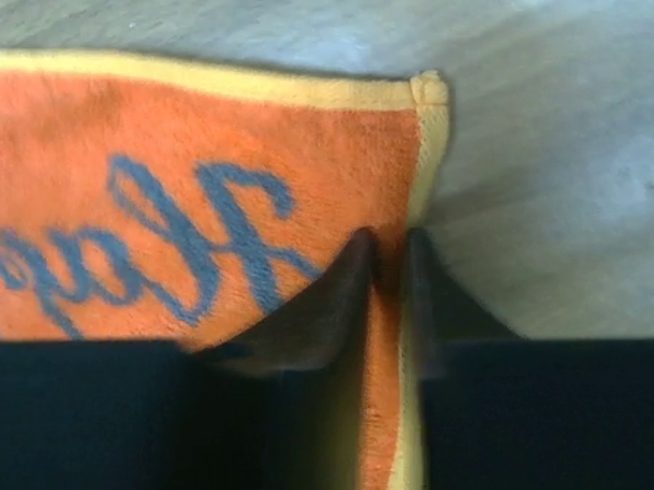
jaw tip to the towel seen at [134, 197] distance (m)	0.074
